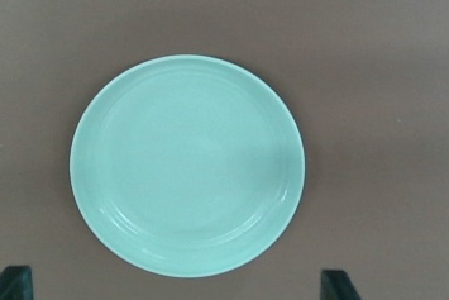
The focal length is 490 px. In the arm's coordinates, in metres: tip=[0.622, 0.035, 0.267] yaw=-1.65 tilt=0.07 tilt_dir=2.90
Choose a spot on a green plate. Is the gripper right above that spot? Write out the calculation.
Green plate: pixel (189, 162)
Going straight down, the gripper lands at: (201, 113)
Gap right in the image ≈ -0.011 m
Gap up in the image ≈ -0.045 m
Image right, in the arm's axes = (cos(yaw), sin(yaw)) = (cos(-1.65), sin(-1.65)) = (-0.079, -0.997)
Image up, in the arm's axes = (-sin(yaw), cos(yaw)) = (0.997, -0.079)
Move = gap right · image right + gap up · image up = -0.011 · (-0.079, -0.997) + (-0.045) · (0.997, -0.079) = (-0.044, 0.015) m
Goal = tip + move = (0.622, 0.035) + (-0.044, 0.015) = (0.578, 0.050) m
Distance to move = √((-0.044)² + 0.015²) = 0.046 m
Lined up (within 0.02 m)? 0.046 ≥ 0.02, so no
